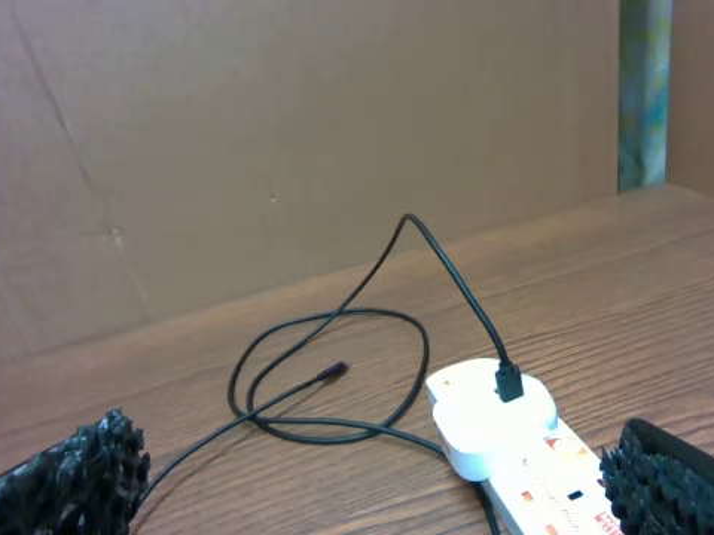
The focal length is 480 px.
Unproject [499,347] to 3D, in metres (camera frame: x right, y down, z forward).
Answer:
(0.079, 0.044, 0.265)

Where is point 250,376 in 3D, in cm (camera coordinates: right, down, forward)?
(-9.9, 10.3, 46.2)

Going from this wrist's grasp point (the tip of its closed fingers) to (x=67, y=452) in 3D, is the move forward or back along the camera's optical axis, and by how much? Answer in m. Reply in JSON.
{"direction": "back", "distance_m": 0.017}

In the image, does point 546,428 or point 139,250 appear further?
point 139,250

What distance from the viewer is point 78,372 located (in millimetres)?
552

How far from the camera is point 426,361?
1.367 ft

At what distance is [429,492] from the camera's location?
0.981 feet

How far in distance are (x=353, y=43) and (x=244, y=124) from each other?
15.3 centimetres

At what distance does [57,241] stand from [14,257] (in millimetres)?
52

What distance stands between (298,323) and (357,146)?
0.224m

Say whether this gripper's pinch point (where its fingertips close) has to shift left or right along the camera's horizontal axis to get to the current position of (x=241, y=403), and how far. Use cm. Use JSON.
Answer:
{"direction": "left", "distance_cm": 10.5}

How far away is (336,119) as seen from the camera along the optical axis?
57.1 cm

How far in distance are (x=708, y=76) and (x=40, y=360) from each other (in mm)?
873

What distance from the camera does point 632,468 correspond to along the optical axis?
0.282 ft

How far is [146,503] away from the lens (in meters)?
0.349

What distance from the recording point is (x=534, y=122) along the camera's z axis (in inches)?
23.84

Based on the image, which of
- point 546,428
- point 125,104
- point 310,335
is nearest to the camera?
point 546,428

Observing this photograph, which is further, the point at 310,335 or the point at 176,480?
the point at 310,335

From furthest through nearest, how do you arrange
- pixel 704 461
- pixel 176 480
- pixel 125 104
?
pixel 125 104, pixel 176 480, pixel 704 461

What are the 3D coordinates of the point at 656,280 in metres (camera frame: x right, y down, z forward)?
(0.288, 0.012, 0.445)

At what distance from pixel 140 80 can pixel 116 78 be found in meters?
0.024

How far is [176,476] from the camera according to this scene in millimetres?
367

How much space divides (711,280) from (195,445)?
0.473 meters

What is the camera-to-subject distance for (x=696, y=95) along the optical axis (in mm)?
570

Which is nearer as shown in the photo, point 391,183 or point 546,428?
point 546,428

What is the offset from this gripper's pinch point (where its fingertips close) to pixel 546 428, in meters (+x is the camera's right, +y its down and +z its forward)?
(0.103, 0.057, 0.173)

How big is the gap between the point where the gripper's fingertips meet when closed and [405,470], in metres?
0.247
